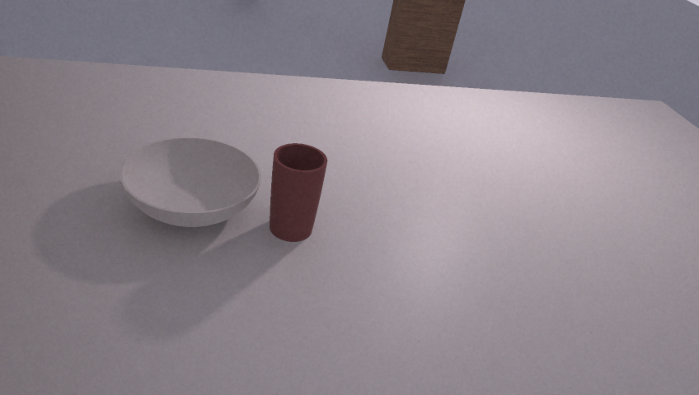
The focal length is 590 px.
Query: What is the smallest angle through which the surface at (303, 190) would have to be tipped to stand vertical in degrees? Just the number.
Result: 2
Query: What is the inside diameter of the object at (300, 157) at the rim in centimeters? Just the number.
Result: 6
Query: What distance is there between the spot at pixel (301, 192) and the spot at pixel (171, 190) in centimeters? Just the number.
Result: 20
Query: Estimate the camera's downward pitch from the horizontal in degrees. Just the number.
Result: 34
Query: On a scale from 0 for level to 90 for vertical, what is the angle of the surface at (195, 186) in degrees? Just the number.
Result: 4
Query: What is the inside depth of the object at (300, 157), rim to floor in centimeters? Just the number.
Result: 10
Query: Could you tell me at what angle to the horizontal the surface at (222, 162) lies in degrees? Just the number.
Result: 55
